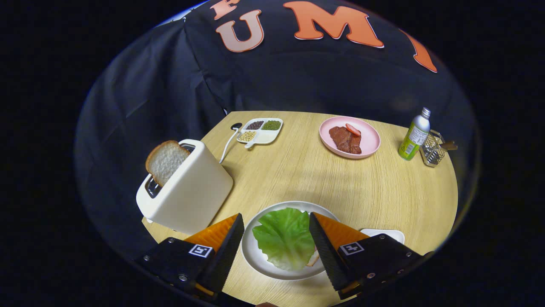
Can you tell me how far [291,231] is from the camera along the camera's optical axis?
223 millimetres

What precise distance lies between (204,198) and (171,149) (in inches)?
5.37

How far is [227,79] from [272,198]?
0.902 meters

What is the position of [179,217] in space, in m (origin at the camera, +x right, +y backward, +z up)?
(-0.189, -0.199, -0.130)

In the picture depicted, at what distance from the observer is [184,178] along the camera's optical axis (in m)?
0.210

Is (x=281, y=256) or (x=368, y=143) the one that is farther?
(x=368, y=143)

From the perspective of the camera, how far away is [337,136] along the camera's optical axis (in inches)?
15.86

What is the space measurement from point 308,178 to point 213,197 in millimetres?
240

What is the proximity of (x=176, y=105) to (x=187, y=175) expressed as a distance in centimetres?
85.6

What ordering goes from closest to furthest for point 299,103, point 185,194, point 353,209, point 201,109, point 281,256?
1. point 281,256
2. point 185,194
3. point 353,209
4. point 299,103
5. point 201,109

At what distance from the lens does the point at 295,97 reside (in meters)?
0.662

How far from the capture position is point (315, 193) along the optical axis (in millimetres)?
311

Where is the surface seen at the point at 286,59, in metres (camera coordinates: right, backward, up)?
(0.048, -0.484, 0.521)

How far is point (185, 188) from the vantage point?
0.214 metres

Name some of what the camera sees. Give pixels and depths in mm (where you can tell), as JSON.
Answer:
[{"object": "bottle", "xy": [414, 134]}, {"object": "bread", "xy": [314, 259], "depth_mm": 184}, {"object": "white tray", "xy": [385, 233]}, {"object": "white cord", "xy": [223, 156]}, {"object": "round wooden table", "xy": [306, 179], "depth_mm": 345}, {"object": "leafy greens", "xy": [284, 236], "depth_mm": 217}]

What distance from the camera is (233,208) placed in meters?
0.318

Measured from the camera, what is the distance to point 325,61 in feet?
1.360

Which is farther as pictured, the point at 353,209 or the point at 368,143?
the point at 368,143
